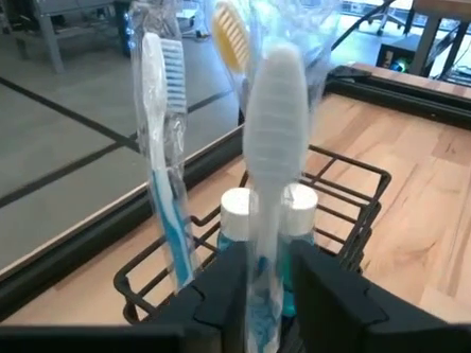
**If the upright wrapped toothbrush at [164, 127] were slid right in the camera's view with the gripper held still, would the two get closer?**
yes

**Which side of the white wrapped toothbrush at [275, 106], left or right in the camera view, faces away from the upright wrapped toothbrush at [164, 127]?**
right

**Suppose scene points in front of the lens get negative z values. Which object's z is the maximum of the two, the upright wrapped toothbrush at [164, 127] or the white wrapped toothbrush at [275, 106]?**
the white wrapped toothbrush

